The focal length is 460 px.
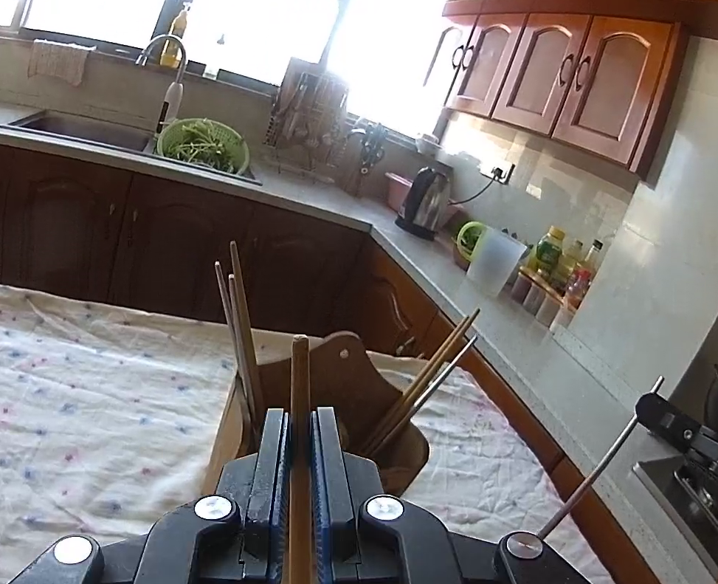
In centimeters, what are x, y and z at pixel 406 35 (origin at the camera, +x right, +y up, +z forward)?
(25.1, 117.3, 185.5)

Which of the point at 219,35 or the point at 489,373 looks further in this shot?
the point at 219,35

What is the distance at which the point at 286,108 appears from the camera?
1493 mm

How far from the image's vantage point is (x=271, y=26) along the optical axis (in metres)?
1.649

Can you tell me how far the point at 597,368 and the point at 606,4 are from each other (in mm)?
937

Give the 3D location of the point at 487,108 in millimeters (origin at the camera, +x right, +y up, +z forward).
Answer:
(445, 609, 1406)

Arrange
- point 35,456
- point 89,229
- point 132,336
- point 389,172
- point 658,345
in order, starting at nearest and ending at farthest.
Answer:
point 35,456, point 132,336, point 658,345, point 89,229, point 389,172

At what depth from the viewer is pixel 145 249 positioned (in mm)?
1187

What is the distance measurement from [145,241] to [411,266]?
735 millimetres

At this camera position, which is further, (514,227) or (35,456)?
(514,227)

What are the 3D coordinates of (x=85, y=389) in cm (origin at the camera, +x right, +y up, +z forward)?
(-27.6, -9.9, 39.5)

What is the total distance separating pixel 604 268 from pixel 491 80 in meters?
0.798

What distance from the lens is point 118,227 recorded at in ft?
3.704

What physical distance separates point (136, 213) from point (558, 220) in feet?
4.287

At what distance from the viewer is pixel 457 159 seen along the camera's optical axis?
2.002 meters

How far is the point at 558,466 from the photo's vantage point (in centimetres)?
66.4

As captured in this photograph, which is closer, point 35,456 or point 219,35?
point 35,456

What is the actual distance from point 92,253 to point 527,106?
1358 mm

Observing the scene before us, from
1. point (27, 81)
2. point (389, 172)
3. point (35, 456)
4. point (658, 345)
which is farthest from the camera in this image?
point (389, 172)

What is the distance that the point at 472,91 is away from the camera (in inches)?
59.27

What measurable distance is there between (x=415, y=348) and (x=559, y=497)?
1.806 ft

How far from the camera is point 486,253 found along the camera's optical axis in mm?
1173

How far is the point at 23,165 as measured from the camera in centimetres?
93.8
